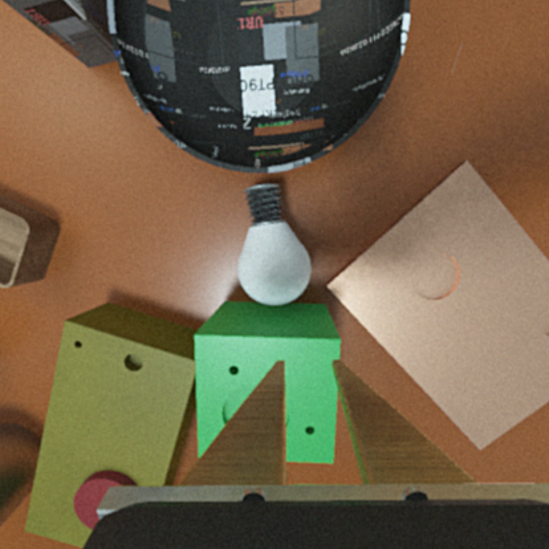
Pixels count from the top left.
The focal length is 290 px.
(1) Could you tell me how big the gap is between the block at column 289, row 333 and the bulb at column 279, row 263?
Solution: 0.6cm
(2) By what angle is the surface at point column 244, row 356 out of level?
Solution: 0°
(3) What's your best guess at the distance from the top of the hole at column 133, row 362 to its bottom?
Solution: 0.8cm
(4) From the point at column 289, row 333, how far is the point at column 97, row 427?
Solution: 16.3cm
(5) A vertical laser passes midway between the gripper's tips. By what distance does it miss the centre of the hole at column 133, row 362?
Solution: 12.1cm
